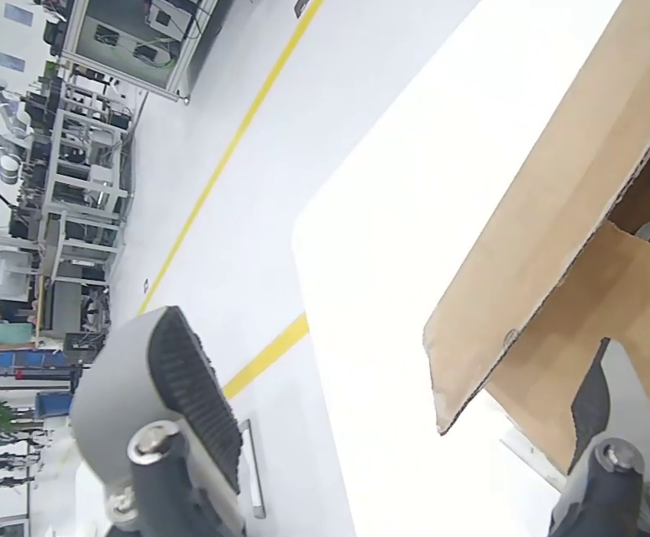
<question>From where this photo was taken, how far away is pixel (249,318), in feet? No need to be exact.</question>
<answer>roughly 7 ft</answer>
<question>From where this photo was taken, how far away is pixel (160,15), in feet? No need to be exact.</question>
<answer>roughly 10 ft</answer>
<question>From where this photo was taken, how far away is pixel (186,181), in feet? No need to be exact.</question>
<answer>roughly 11 ft</answer>
